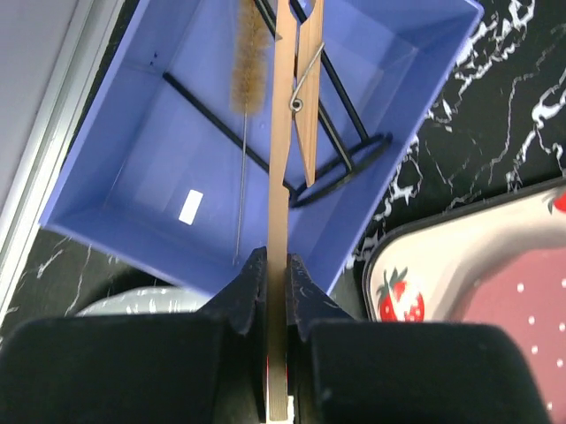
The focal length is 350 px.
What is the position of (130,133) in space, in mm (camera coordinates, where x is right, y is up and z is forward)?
(-107, 57, 239)

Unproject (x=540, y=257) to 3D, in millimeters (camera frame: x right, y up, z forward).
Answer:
(216, -36, 287)

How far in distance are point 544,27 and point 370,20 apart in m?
0.150

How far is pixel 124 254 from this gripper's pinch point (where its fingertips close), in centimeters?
10.1

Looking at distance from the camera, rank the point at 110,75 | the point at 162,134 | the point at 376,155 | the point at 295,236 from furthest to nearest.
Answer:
the point at 295,236
the point at 162,134
the point at 376,155
the point at 110,75

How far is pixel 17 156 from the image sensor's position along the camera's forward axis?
0.849ft

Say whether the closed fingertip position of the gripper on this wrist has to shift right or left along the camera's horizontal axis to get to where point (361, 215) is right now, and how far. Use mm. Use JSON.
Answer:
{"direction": "right", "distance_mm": 50}

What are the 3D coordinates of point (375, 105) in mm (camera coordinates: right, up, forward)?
(71, 85, 267)

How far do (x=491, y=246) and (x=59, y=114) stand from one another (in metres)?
0.364

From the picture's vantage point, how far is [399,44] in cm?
26.2

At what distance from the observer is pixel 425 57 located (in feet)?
0.790

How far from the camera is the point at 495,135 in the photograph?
288 millimetres

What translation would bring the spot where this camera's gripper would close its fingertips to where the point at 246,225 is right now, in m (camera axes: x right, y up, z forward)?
(-0.028, 0.011, 0.120)

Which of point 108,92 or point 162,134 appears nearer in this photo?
point 108,92

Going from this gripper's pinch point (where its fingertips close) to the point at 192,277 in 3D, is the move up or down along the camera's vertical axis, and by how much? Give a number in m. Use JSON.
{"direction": "down", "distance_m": 0.019}

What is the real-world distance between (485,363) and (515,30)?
33.9 cm

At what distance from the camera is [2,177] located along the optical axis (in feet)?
0.829

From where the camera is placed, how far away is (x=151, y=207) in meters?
0.258

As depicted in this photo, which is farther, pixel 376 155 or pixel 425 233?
pixel 425 233

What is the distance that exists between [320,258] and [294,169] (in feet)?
0.233

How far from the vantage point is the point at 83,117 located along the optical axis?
0.248 meters

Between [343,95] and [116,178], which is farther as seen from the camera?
[116,178]

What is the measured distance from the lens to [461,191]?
0.957 ft

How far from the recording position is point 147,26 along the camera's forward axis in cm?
18.5

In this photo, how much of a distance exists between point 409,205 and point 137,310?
0.224 m

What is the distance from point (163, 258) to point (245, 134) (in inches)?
4.21

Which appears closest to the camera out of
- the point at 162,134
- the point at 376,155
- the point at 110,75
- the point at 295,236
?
the point at 110,75
